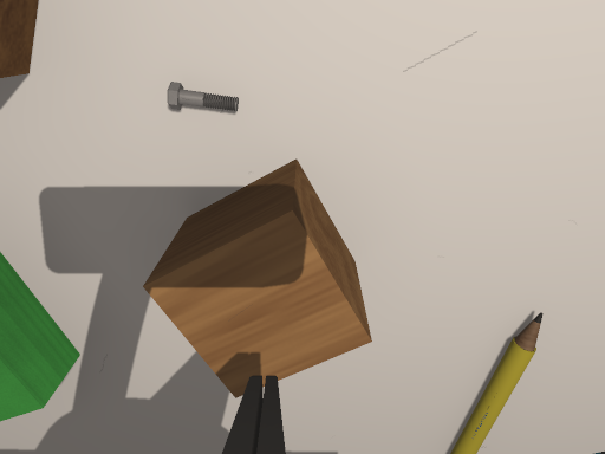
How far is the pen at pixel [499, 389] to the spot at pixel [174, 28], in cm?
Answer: Approximately 19.8 centimeters.
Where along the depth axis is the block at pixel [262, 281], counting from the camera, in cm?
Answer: It's roughly 12.1 centimeters from the lens.
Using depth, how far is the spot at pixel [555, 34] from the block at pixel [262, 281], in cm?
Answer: approx 12.4 centimeters
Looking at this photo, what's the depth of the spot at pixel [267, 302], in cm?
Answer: The camera is 12.4 centimeters from the spot at pixel [267, 302].
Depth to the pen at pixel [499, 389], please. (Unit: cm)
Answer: Approximately 19.2 centimeters.
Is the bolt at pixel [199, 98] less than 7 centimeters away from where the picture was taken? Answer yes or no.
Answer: No
